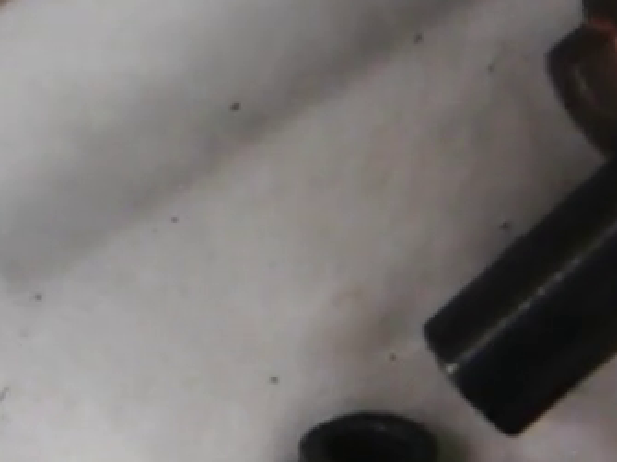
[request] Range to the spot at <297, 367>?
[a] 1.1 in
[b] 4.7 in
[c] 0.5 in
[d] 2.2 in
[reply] [b] 4.7 in
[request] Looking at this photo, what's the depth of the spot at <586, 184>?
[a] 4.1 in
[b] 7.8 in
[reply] [a] 4.1 in
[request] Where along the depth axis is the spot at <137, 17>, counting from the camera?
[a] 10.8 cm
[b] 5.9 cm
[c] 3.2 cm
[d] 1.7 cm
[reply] [a] 10.8 cm
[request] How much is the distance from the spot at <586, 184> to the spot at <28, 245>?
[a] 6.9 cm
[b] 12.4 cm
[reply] [a] 6.9 cm
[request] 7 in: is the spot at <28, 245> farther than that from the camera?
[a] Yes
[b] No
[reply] [b] No
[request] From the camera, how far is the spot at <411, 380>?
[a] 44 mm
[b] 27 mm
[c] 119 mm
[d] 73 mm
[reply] [c] 119 mm
